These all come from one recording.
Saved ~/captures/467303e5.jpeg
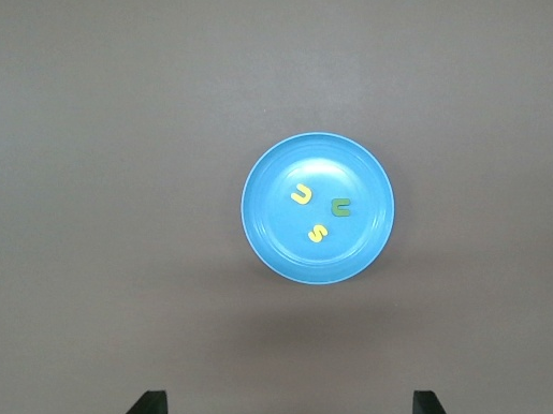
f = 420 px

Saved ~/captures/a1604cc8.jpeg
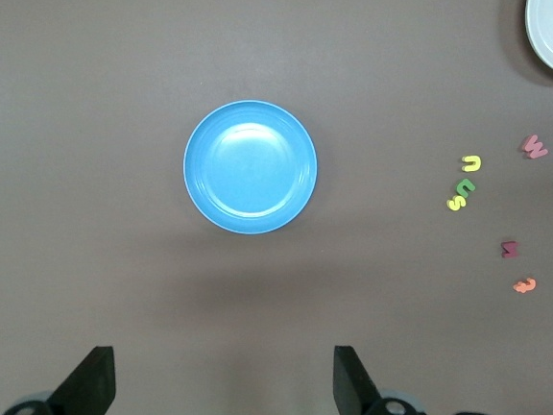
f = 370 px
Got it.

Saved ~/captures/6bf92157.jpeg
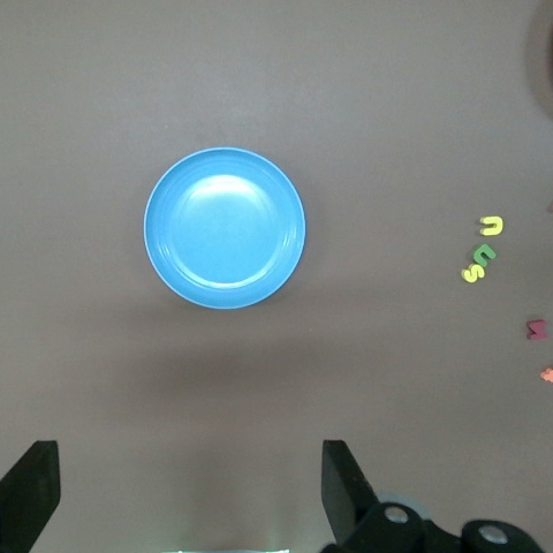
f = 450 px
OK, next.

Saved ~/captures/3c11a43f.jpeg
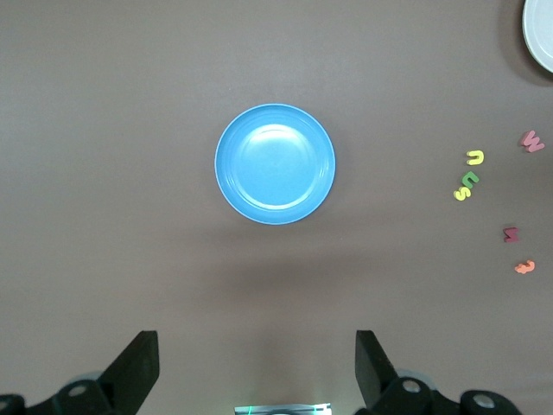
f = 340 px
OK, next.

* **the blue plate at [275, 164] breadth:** 20.0 cm
